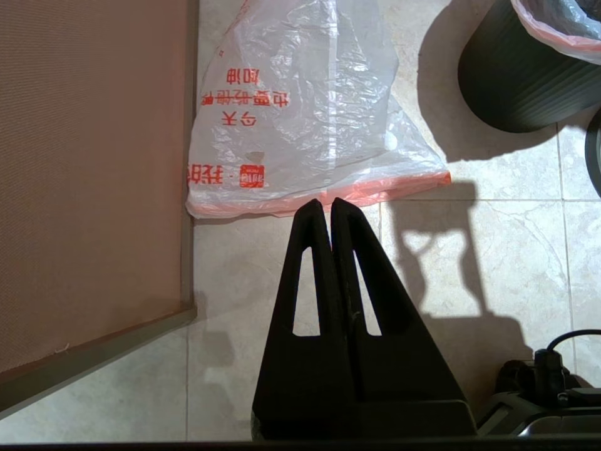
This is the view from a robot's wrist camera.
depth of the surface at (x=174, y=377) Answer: About 0.627 m from the camera.
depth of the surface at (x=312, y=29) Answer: About 0.556 m from the camera.
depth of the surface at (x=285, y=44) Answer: About 0.555 m from the camera.
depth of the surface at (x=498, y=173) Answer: About 0.690 m from the camera.
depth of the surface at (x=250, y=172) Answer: About 0.591 m from the camera.
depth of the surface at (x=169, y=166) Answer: About 0.541 m from the camera.
